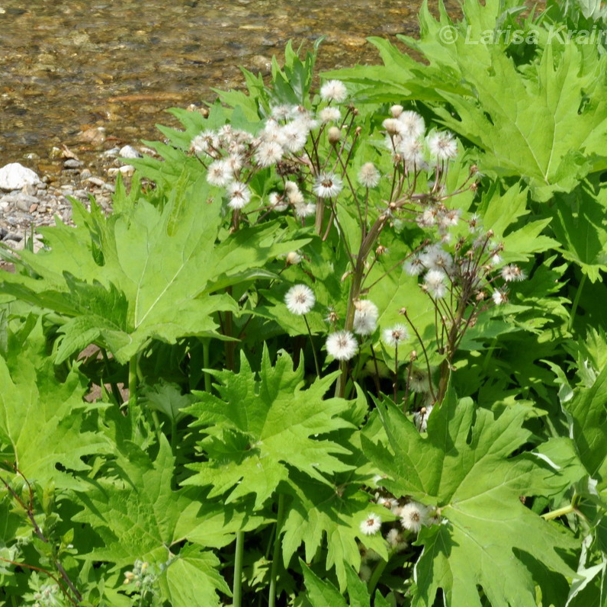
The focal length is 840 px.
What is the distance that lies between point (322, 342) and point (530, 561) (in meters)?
0.77

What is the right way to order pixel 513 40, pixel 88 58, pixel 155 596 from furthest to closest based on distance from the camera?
pixel 88 58, pixel 513 40, pixel 155 596

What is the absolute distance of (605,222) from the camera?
2371 mm

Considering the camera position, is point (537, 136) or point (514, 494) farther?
point (537, 136)

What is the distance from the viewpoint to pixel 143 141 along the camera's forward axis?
2.85 m

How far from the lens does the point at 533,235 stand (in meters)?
2.25

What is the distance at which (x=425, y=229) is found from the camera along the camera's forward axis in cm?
220

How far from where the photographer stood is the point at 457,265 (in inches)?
74.3

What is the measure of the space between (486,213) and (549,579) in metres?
0.99

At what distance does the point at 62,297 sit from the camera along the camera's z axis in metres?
1.80

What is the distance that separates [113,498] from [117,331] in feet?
1.21

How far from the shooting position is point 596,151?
2.48 meters

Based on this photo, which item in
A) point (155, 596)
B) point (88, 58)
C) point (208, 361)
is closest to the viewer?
point (155, 596)

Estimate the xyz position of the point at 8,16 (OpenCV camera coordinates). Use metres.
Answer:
(-2.57, -2.50, 7.32)

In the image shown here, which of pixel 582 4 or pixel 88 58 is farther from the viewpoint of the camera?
pixel 88 58

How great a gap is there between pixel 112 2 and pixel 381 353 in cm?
652

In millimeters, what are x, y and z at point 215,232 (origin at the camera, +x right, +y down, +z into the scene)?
(-204, -165, 1943)

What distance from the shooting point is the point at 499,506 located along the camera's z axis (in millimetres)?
1740

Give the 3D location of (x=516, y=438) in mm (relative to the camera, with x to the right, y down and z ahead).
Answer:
(448, 285, 1758)

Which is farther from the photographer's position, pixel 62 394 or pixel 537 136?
pixel 537 136

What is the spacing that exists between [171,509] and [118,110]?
479 cm

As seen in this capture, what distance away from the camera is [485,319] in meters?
2.08

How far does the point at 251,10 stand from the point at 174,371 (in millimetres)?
6061
